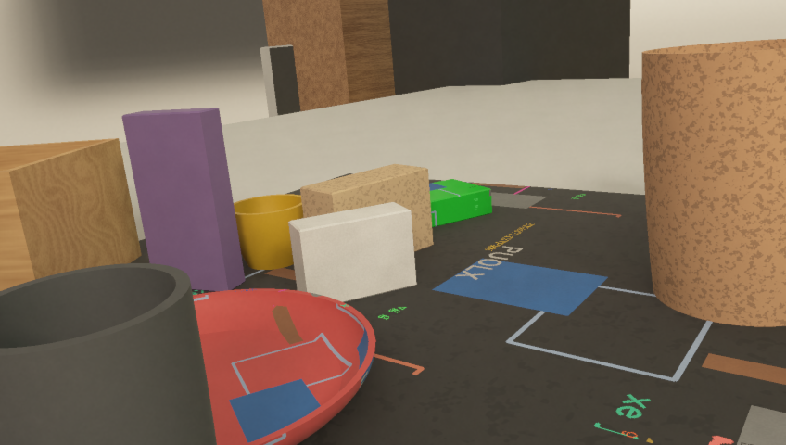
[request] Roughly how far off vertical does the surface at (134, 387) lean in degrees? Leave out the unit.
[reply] 0
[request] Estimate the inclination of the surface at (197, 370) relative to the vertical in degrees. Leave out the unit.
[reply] 0
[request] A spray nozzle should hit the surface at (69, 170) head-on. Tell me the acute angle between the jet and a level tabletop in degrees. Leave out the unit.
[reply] 0
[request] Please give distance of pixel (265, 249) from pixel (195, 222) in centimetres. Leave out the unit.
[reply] 4.5
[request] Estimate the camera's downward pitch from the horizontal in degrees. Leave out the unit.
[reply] 16
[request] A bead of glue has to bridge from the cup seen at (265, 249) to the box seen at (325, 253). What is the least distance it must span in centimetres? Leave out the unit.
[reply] 4.1
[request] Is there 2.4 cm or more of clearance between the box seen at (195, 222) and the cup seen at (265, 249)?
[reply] No.
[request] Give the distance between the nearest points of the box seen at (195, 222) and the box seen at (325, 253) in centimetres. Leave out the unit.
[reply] 4.0
